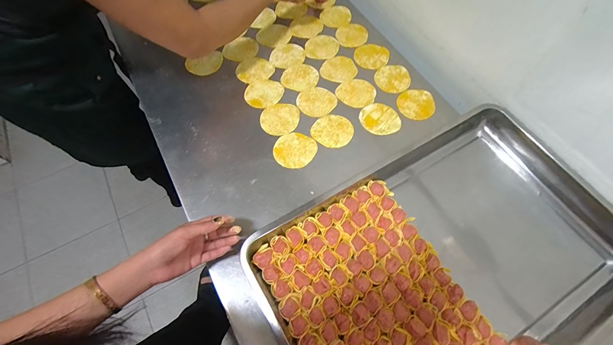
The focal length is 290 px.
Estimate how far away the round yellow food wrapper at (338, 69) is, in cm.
68.5
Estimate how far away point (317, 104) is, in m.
0.640
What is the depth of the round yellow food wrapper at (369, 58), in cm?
70.4
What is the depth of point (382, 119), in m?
0.622
